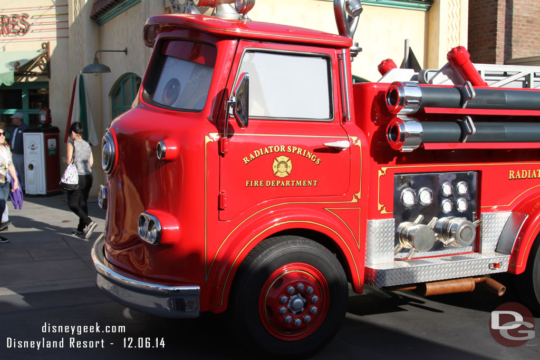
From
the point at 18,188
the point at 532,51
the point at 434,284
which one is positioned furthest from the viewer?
the point at 532,51

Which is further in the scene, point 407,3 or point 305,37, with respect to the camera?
point 407,3

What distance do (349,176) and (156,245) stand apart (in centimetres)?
154

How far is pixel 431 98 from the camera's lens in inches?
170

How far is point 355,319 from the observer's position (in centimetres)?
511

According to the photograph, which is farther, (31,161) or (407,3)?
(31,161)

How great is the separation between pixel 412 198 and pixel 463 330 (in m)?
1.32

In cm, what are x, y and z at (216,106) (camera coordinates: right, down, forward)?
(-38, -52, 387)

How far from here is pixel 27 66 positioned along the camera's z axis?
1462cm

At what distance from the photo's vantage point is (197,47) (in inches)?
164

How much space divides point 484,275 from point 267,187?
2.93m

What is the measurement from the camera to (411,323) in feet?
16.4

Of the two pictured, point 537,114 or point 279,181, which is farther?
point 537,114

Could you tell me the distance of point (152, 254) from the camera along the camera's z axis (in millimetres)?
3855

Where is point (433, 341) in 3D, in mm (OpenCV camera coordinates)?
(1355, 1339, 4570)

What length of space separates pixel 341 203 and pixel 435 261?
986 mm

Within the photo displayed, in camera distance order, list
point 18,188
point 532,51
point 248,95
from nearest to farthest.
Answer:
point 248,95
point 18,188
point 532,51

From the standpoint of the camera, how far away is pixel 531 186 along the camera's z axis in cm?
506

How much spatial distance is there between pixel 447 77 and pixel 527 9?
6897mm

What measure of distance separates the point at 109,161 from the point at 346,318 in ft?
8.47

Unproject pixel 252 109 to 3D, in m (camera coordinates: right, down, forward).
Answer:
(-0.13, -0.51, 4.02)

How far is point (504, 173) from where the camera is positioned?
4.89m

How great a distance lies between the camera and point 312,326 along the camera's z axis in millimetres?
4098
